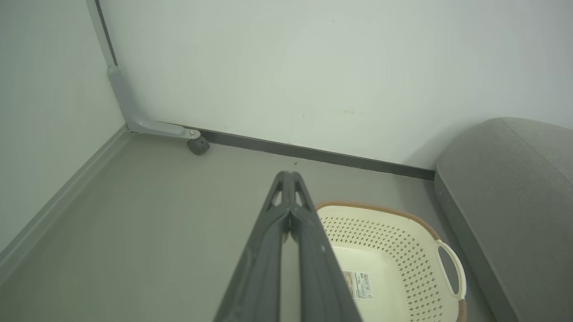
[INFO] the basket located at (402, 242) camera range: 51.7 cm.
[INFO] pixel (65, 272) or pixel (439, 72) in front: Pixel (65, 272).
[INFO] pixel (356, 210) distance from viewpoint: 48.0 cm.
